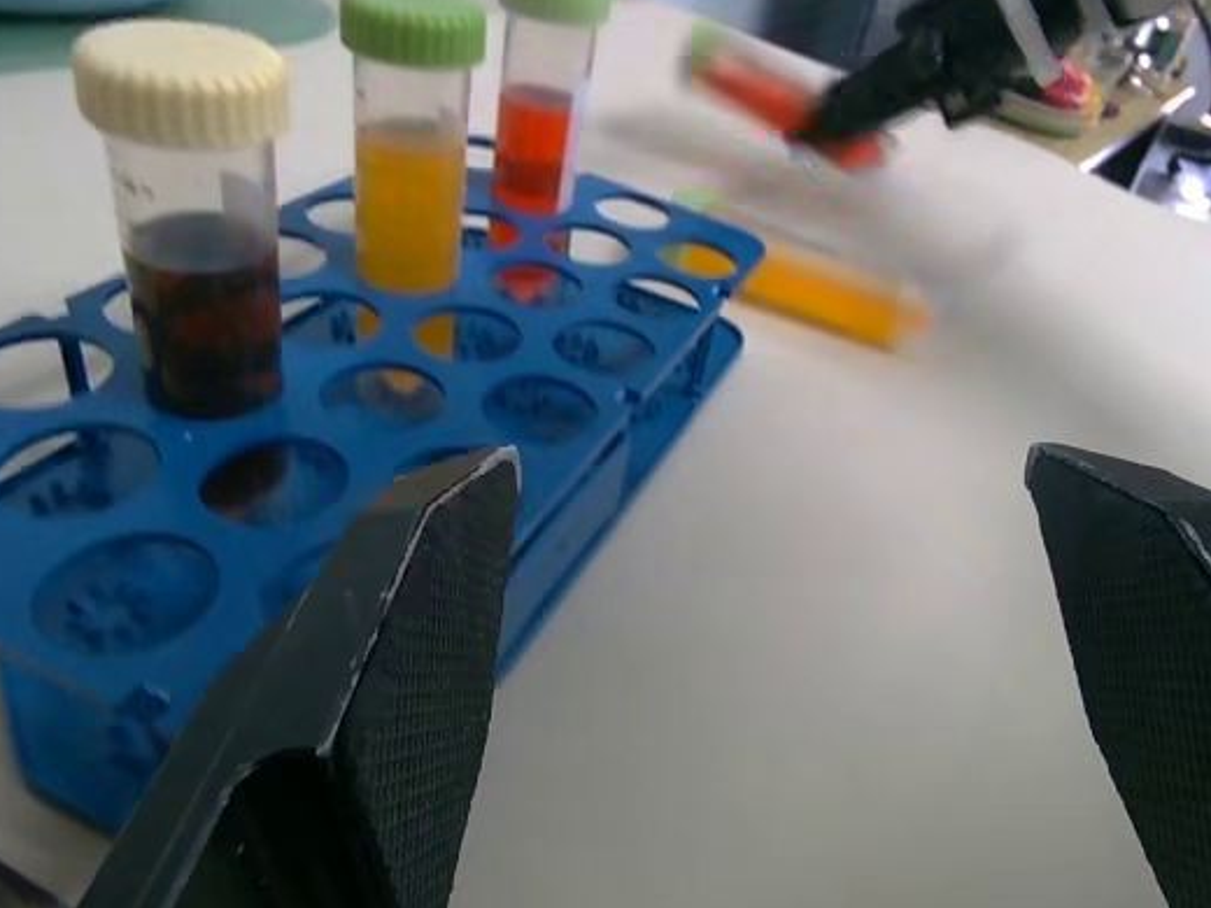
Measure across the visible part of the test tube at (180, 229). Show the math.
Actual size: about 7.7 cm
Edge pixels: (180, 22), (180, 413)
Size in pixels = 413 - 22 = 391 px
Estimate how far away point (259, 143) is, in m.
0.17
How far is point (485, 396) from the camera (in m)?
0.22
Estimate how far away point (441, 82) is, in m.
0.22
